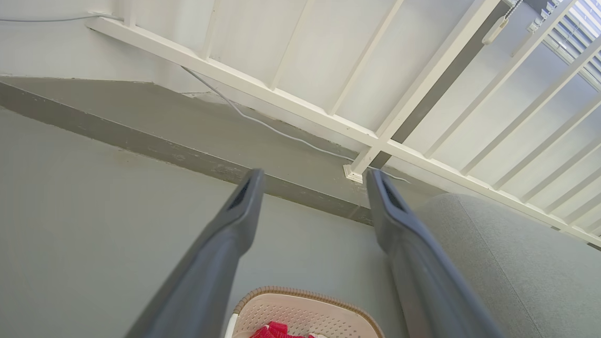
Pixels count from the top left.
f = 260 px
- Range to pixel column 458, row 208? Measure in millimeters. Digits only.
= 599
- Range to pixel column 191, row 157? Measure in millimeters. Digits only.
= 690
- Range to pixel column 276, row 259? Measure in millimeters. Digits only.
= 641
